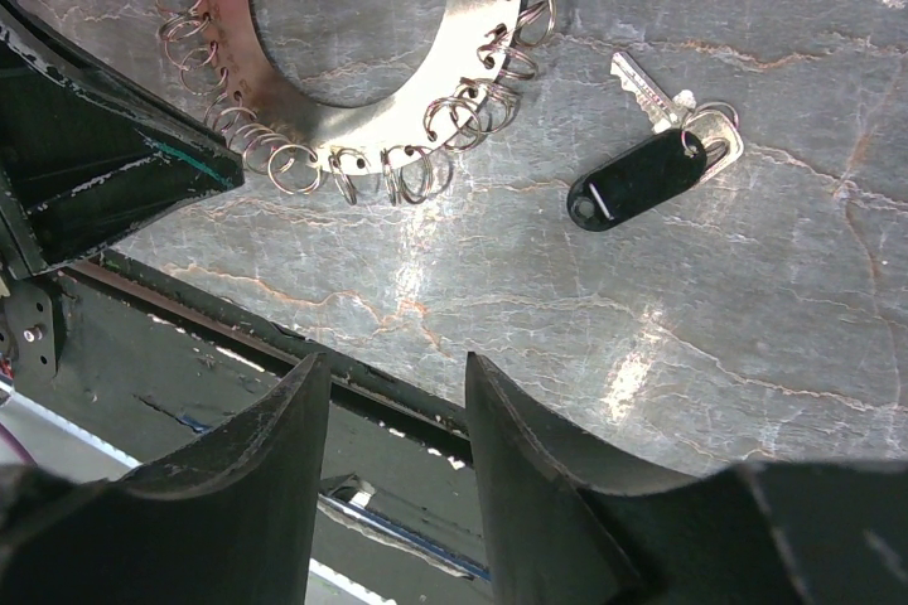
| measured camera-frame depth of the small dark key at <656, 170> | 18.7 centimetres |
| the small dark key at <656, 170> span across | 2.1 centimetres |
